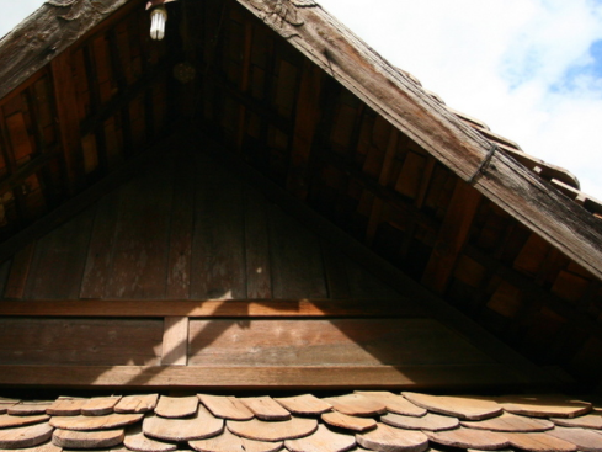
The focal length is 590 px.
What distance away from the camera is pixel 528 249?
318 cm

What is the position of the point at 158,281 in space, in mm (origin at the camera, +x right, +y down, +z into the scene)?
(-875, 336, 3550)

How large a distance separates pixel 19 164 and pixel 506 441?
2.89m

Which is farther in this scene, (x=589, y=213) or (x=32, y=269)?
(x=32, y=269)

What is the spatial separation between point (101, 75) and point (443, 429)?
267 centimetres

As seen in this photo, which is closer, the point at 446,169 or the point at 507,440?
the point at 507,440

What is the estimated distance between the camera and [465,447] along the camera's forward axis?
2325 millimetres

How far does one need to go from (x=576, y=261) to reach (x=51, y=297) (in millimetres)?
2717

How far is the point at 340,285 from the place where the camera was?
371 centimetres

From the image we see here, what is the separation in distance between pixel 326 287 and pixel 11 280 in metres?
1.94

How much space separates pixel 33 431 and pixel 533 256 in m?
2.46

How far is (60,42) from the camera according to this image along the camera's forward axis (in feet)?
9.07

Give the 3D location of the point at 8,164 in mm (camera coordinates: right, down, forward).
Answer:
(-1756, -367, 3318)

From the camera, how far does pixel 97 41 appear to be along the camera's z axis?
3.29 m

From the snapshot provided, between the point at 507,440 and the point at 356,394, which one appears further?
the point at 356,394

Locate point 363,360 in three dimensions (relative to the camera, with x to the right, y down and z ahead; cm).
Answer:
(31, 71, 334)

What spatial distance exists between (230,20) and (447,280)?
1969 mm

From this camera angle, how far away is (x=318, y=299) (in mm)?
3592

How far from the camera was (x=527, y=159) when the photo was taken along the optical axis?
298cm

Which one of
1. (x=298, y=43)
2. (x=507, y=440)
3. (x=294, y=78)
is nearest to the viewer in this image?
(x=507, y=440)

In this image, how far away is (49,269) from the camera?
355 centimetres

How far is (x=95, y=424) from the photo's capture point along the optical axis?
2329 millimetres

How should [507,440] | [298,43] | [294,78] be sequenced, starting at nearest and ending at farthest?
[507,440] → [298,43] → [294,78]
